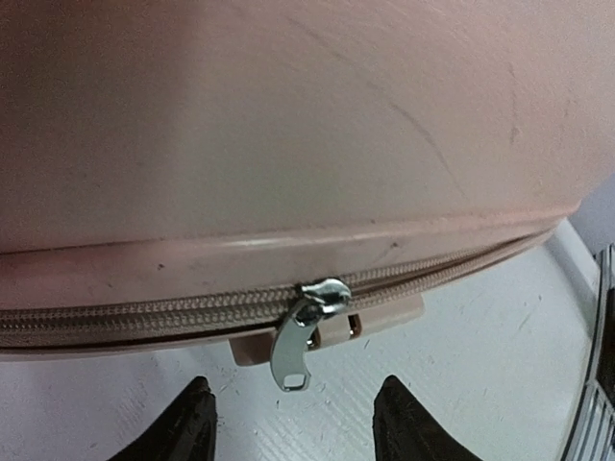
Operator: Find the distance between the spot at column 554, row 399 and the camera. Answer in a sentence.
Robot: I'd say 22.9 cm.
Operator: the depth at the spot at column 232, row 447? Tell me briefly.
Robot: 14.8 cm.
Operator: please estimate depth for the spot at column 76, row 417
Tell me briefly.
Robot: Looks like 12.7 cm.
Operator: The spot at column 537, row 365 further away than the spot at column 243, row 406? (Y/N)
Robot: Y.
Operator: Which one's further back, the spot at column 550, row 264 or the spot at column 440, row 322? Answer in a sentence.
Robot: It would be the spot at column 550, row 264.
